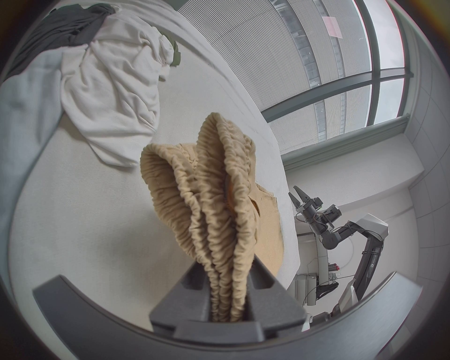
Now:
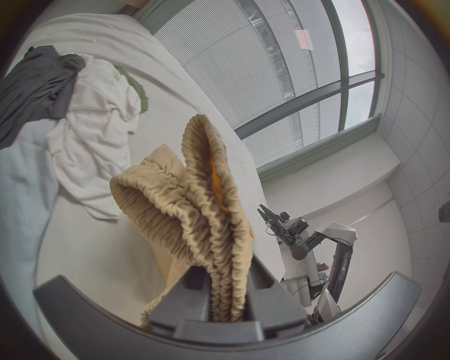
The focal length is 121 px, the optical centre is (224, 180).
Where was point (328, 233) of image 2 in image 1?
[362, 224]
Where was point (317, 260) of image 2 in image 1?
[329, 260]
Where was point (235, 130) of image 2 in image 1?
[261, 112]
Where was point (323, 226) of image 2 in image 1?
[355, 218]
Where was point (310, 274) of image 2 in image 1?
[320, 273]
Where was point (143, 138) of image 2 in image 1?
[174, 88]
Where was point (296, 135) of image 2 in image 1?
[320, 127]
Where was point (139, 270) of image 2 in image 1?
[154, 246]
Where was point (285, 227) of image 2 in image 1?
[318, 213]
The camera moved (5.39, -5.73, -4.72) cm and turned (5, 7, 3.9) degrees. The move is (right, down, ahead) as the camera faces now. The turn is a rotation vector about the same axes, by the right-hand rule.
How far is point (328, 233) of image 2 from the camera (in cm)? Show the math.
Match in image 1: (362, 224)
Lens distortion: too large to triangulate
Estimated depth ≈ 33.0 cm
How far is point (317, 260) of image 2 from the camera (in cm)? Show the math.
Match in image 1: (329, 260)
Lens distortion: too large to triangulate
Estimated depth ≈ 160.3 cm
